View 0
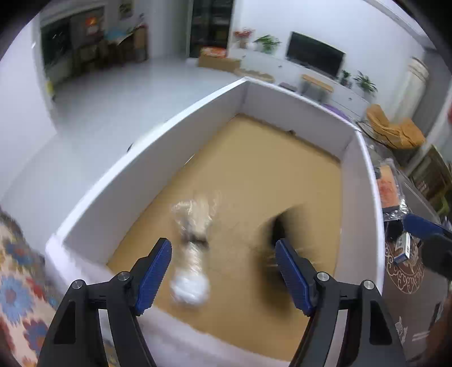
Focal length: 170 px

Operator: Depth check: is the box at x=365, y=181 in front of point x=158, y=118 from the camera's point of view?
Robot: yes
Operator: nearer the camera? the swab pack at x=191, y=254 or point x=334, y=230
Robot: the swab pack at x=191, y=254
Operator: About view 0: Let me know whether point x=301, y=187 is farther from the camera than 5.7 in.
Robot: yes
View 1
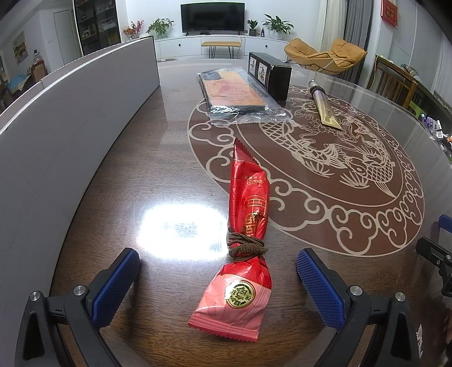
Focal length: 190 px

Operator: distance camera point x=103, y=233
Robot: 4.5 in
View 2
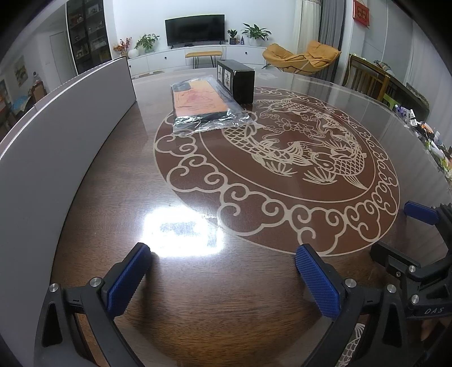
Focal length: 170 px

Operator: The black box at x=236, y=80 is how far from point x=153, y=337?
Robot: 11.3 in
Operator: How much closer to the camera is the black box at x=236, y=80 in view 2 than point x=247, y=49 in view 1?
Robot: 67.8 in
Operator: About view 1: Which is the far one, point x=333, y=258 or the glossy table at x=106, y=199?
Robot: the glossy table at x=106, y=199
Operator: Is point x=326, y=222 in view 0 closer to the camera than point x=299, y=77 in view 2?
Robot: yes
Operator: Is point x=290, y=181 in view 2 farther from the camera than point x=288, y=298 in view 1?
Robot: yes
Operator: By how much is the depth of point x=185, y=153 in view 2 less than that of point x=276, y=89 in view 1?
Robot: 2.6 in
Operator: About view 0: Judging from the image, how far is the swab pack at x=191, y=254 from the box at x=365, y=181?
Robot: 11.7 in
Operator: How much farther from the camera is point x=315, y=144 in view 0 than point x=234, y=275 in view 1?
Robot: 12.7 in
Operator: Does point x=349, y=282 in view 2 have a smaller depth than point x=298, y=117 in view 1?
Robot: yes
